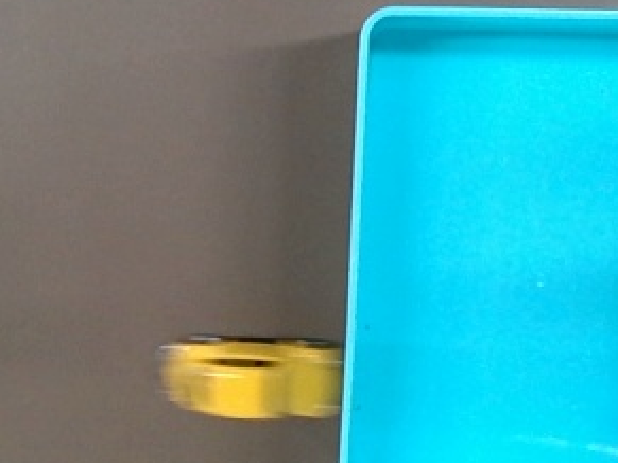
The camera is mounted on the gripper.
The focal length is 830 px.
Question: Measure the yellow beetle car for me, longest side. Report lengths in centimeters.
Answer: about 11.7 cm

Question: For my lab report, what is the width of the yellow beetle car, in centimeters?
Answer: about 4.8 cm

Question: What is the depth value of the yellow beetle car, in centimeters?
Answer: about 50.3 cm

